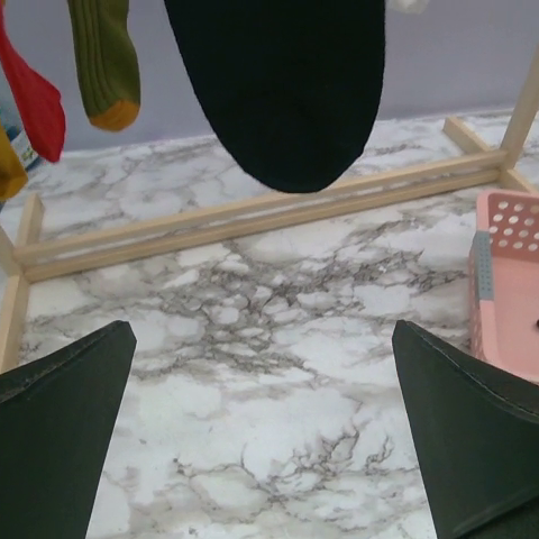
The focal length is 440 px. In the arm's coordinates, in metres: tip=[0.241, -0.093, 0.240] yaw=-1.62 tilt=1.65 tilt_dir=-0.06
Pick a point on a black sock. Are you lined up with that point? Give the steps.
Black sock: at (280, 79)
Where the gripper would land if lowered straight down: (286, 524)
Error right in the picture ≈ 0.007 m
Error up in the picture ≈ 0.094 m
Picture right, in the arm's axes = (cos(yaw), sin(yaw)) = (cos(-1.62), sin(-1.62)) = (-0.049, -0.999)
Picture up, in the arm's axes = (-sin(yaw), cos(yaw)) = (0.999, -0.049)
Move = error right × picture right + error up × picture up = 0.007 × (-0.049, -0.999) + 0.094 × (0.999, -0.049) = (0.094, -0.012) m
New position = tip + move = (0.241, -0.093) + (0.094, -0.012) = (0.335, -0.105) m
Distance to move = √(0.094² + (-0.012)²) = 0.095 m
Lined up (within 0.02 m)? 0.095 ≥ 0.02, so no
